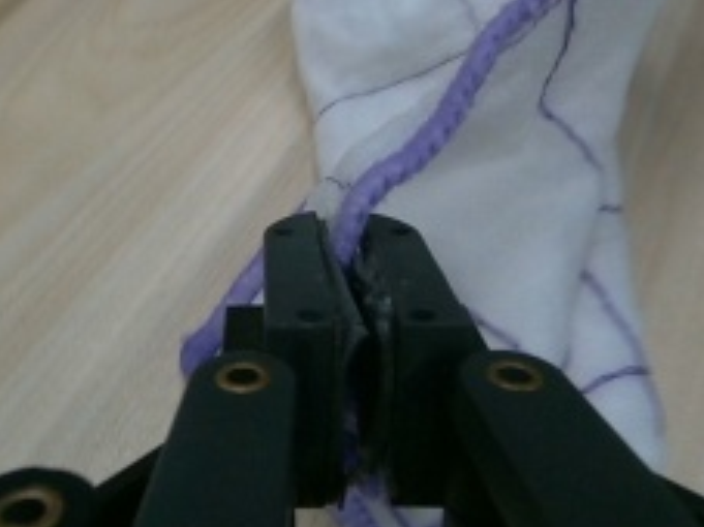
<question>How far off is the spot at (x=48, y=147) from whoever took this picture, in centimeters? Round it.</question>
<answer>17</answer>
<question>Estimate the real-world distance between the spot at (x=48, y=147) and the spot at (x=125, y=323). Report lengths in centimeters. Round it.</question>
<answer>6</answer>
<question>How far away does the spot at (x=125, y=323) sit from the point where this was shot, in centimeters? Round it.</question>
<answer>15</answer>
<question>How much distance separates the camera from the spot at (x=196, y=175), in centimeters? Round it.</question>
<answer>17</answer>
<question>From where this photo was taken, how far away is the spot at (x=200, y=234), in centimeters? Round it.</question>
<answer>16</answer>
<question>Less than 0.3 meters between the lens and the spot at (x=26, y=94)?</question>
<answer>yes</answer>
